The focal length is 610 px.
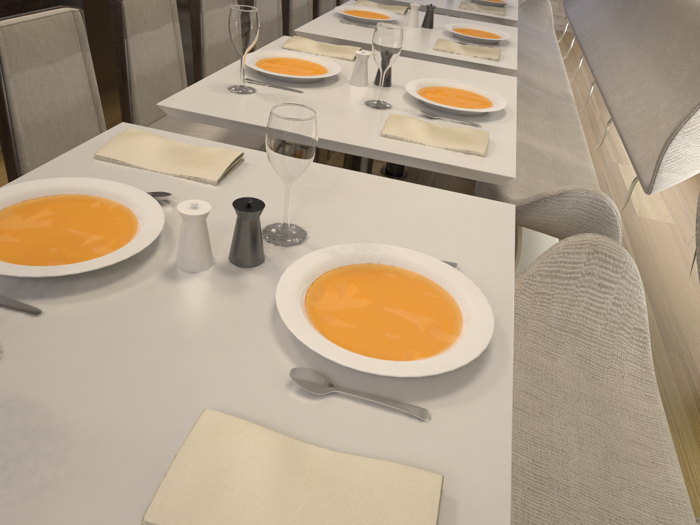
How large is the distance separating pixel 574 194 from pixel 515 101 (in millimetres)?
505

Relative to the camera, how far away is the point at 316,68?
200cm

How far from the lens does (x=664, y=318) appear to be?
2.37 m

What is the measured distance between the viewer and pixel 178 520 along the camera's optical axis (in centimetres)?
58

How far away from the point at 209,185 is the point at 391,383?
24.3 inches

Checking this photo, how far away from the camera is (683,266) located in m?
2.76

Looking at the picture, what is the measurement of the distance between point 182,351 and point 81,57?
1.39 meters

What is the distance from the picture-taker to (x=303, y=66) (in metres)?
2.00

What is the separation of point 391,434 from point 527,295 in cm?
76

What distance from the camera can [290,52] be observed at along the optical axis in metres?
2.08

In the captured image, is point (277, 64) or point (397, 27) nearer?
point (397, 27)

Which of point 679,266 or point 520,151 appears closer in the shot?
point 520,151

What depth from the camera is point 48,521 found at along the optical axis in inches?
22.5

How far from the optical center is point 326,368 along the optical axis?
31.3 inches

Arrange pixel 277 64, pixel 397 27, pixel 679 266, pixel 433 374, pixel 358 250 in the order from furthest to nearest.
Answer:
pixel 679 266 > pixel 277 64 > pixel 397 27 > pixel 358 250 > pixel 433 374

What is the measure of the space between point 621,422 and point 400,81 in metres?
1.29

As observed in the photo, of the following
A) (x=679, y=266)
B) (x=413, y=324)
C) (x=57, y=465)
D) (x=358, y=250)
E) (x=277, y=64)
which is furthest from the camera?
(x=679, y=266)

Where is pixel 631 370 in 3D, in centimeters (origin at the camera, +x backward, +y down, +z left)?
(-133, 29, -62)

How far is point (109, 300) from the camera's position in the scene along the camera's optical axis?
865 millimetres

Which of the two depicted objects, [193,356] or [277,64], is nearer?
[193,356]

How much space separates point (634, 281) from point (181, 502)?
1133 mm

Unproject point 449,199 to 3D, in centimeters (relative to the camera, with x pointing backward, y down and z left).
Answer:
(-129, -8, -21)

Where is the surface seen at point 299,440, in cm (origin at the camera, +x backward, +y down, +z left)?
(-69, 23, 6)
